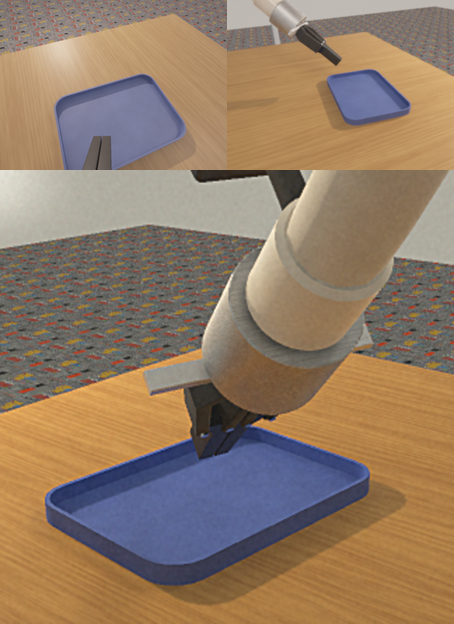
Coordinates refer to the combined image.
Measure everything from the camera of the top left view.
Depth to the tray near (118, 117), please. Use inches. Tell me briefly.
Answer: In this image, the depth of the tray near (118, 117) is roughly 9.8 inches.
Which is the closer of the two, pixel (189, 15) or pixel (31, 47)? Tell me briefly.
Answer: In the comparison between pixel (189, 15) and pixel (31, 47), the closer to the camera is pixel (31, 47).
the depth at pixel (174, 151), in inches? Tell me briefly.
Answer: Pixel (174, 151) has a depth from the camera of 8.8 inches.
Need depth of pixel (166, 78) from the camera. Use inches. Tell me briefly.
Answer: In camera coordinates, pixel (166, 78) has a depth of 12.4 inches.
Is pixel (31, 109) in front of pixel (47, 11), as seen from the camera?
Answer: yes
Tell me how far into the scene pixel (69, 125) sits, measured from the camera. Use inches. Tell me briefly.
Answer: The z-distance from the camera to pixel (69, 125) is 9.2 inches.
Can you estimate how far the tray near (118, 117) is from pixel (189, 15), in inches? Tell me briefly.
Answer: Going straight from pixel (189, 15) to the tray near (118, 117) covers 94.6 inches.
